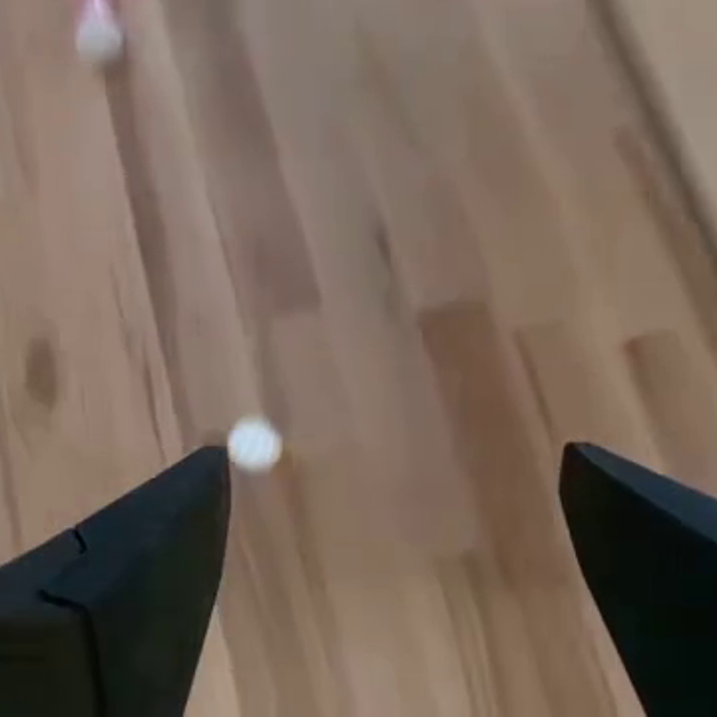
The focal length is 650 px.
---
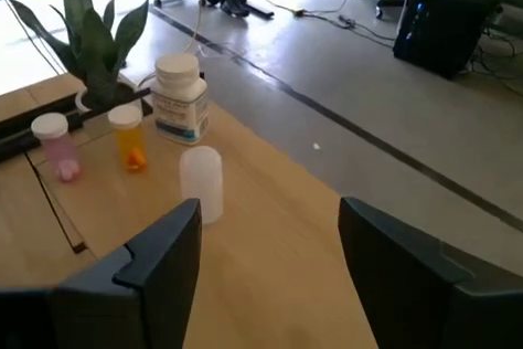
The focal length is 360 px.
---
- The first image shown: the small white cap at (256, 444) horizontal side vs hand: left
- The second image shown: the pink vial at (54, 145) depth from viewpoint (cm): 29
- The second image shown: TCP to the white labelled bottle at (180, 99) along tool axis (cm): 23
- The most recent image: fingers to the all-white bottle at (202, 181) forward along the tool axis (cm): 15
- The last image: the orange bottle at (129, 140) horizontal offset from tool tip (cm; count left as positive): 11
